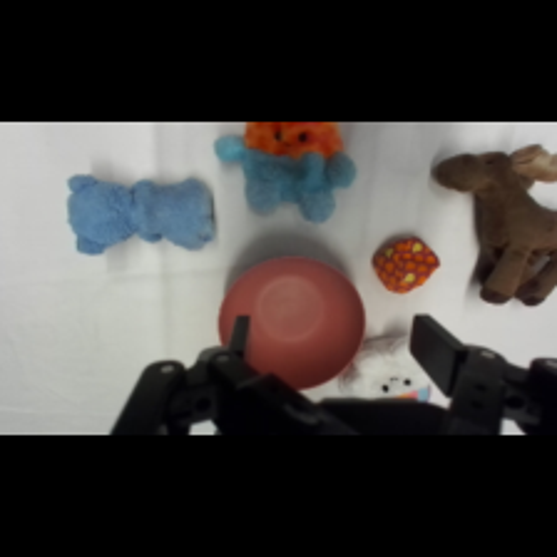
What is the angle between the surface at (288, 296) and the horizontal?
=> 1°.
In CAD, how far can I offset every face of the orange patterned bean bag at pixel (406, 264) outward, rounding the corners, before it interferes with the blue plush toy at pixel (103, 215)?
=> 8 inches.
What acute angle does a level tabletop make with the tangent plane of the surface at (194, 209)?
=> 17°.
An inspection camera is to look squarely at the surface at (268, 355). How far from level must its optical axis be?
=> 56°.
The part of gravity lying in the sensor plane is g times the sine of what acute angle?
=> 16°.
